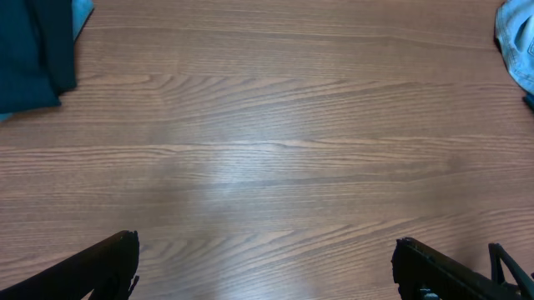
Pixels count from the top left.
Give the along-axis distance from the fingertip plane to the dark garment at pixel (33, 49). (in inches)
Around 12.4 inches forward.
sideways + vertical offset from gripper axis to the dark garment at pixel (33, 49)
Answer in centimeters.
It's 31.7 centimeters to the left and 3.5 centimeters up.
